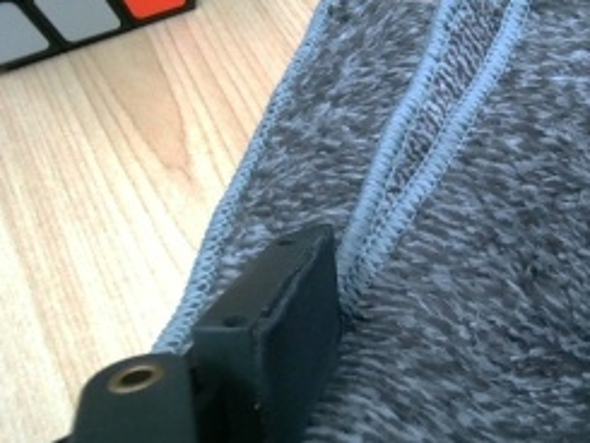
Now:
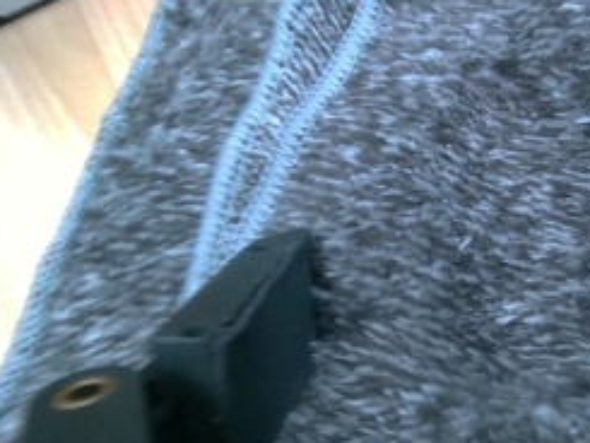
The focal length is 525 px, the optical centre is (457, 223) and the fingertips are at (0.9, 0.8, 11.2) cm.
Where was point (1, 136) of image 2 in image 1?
[77, 147]
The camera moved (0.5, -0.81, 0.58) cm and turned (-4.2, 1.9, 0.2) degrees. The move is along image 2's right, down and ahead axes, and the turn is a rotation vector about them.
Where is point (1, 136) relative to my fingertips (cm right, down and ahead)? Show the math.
Match in image 1: (77, 147)
Lens distortion: small
Without the rotation = (77, 147) rotated by (4.2, -1.9, -0.2) degrees = (44, 106)
Disparity in x = 44 - 1 = 43 px
Pixels from centre = 44 - 457 = -413 px
Depth = (focal length × move right - pixels from centre × move ahead) / disparity = (525 × 0.5 - (-413) × 0.58) / 43 = (262.5 - (-239.54)) / 43 = 502.04 / 43 = 11.7 cm
Right of the camera ≈ -10.3 cm
Down from the camera ≈ -2.0 cm
From the fingertips = (right, down, depth) - fingertips = (-10.3, -2.0, 11.7) - (0.9, 0.8, 11.2) = (-11.2, -2.8, 0.5) cm
Would the fingertips close on that exact spot? no
